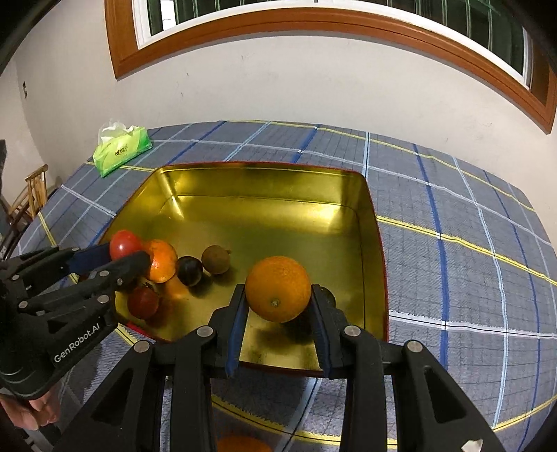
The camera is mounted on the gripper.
Input: From the camera's viewpoint, on which side of the red fruit at (143,301) is the big orange at (277,289) located: right or left?
Output: right
Input: Sliding the smaller orange at (161,261) straight sideways out of the frame, which way is the shorter trip, left or right?
Output: left
Input: If the dark plum-looking fruit at (190,270) should be pushed toward the big orange at (277,289), do the fingers go on its right or left side in the camera image?
Output: left
Input: Towing the smaller orange at (161,261) and the big orange at (277,289) away from the lens together, is the big orange at (277,289) the trailing one?
Output: yes
